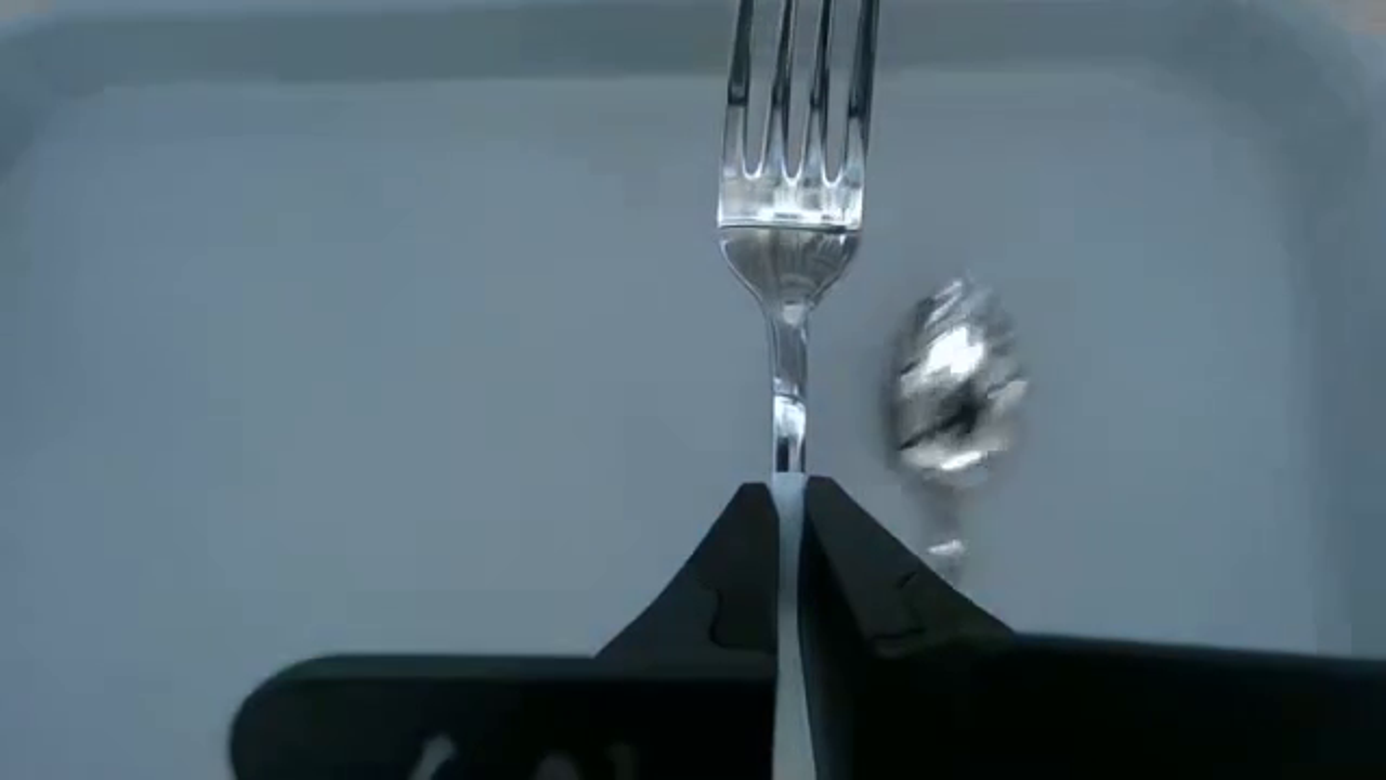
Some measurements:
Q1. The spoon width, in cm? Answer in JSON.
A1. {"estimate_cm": 3.4}

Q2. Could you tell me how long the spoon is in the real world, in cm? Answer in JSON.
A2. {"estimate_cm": 5.7}

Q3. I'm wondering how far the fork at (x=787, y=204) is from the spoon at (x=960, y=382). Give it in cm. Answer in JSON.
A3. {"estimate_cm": 9.9}

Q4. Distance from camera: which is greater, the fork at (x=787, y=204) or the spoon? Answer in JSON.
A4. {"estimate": "spoon"}

